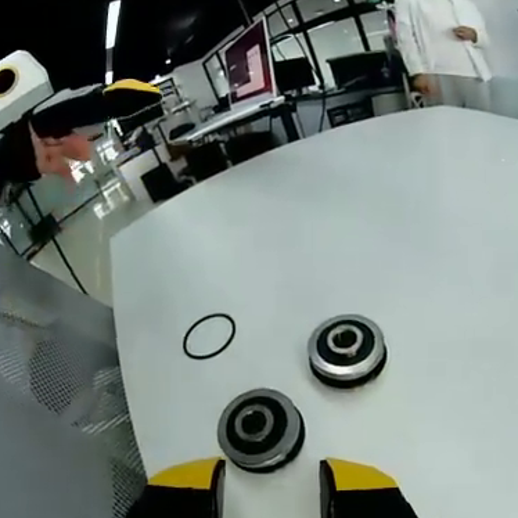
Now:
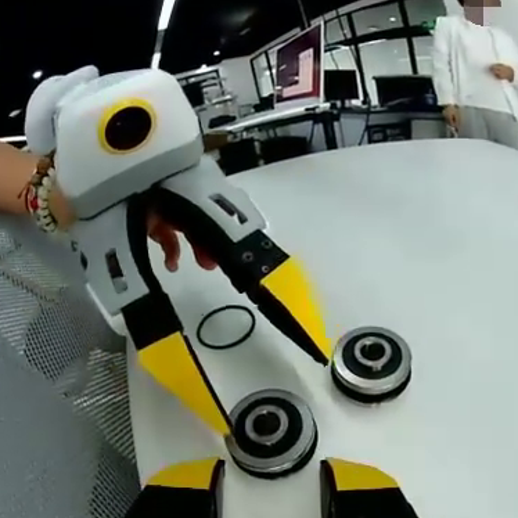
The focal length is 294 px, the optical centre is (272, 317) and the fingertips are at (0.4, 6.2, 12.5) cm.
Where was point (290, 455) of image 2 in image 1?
[279, 449]
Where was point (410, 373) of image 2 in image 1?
[386, 353]
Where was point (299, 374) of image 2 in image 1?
[280, 371]
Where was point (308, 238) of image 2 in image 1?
[276, 235]
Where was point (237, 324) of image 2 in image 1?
[219, 332]
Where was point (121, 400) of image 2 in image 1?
[125, 419]
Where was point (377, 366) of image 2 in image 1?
[351, 352]
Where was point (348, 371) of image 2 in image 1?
[324, 362]
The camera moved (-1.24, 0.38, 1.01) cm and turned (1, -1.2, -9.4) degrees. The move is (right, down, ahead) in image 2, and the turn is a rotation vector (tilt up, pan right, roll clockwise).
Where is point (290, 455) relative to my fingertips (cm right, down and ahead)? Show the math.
Same point in image 1: (279, 449)
Lens distortion: too large to triangulate
Estimated depth ≈ 11.5 cm
Right of the camera ≈ 0.7 cm
Down from the camera ≈ 5.9 cm
Offset = (right, down, depth) - fingertips = (0.7, 5.9, 11.5) - (0.4, 6.2, 12.5) = (0.3, -0.3, -1.0) cm
If I closed now, would that point be between the fingertips? yes
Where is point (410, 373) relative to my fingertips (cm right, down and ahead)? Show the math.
Same point in image 1: (386, 353)
Lens distortion: too large to triangulate
Estimated depth ≈ 13.8 cm
Right of the camera ≈ 7.1 cm
Down from the camera ≈ 2.9 cm
Offset = (right, down, depth) - fingertips = (7.1, 2.9, 13.8) - (0.4, 6.2, 12.5) = (6.7, -3.3, 1.3) cm
If I closed now, would that point be between the fingertips? no
